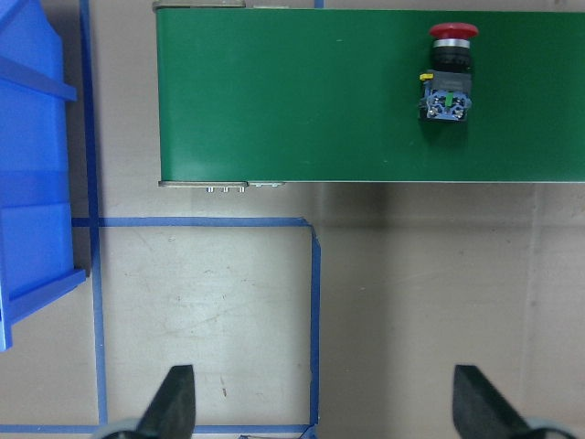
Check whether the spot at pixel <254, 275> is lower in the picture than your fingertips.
No.
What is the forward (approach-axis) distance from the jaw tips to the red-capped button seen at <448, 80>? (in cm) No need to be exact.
That'd be 23 cm.
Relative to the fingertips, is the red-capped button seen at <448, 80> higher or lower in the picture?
In the picture, the red-capped button seen at <448, 80> appears higher than the fingertips.
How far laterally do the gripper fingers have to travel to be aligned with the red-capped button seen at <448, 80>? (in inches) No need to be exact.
For the red-capped button seen at <448, 80>: 5 in right.
